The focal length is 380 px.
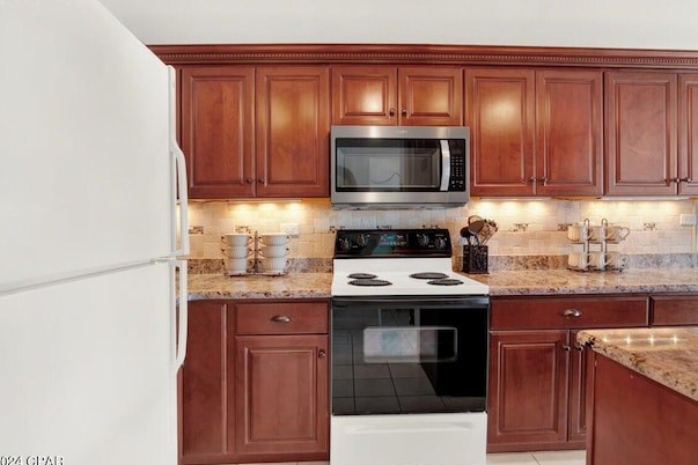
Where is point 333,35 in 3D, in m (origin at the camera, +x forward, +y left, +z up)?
(2.28, 0.09, 1.17)

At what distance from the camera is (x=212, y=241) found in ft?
8.39

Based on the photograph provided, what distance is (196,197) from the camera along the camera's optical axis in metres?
2.24

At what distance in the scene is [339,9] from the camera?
6.71 feet

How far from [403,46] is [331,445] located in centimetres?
220

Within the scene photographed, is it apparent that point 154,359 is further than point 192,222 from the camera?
No

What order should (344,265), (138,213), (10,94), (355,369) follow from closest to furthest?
(10,94) < (138,213) < (355,369) < (344,265)

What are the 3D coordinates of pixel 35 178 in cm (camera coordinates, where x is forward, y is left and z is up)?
(67, 55, 9)

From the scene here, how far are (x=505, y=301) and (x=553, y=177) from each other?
0.89 meters

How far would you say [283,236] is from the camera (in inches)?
93.5

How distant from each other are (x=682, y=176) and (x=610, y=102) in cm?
65

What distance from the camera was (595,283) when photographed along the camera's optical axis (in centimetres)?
207

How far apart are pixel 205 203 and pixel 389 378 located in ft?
5.26

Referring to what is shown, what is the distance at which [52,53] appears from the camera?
71 centimetres

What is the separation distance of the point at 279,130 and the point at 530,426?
2143mm

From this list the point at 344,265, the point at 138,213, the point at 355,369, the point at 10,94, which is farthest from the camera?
the point at 344,265

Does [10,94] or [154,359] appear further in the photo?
[154,359]

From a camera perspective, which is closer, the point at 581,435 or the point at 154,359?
the point at 154,359

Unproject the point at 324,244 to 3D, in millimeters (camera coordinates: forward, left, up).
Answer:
(2578, 164, -82)

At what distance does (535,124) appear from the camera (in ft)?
7.60

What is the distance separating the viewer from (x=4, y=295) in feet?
2.04

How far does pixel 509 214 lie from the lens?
2.64 meters

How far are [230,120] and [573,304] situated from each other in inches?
84.6
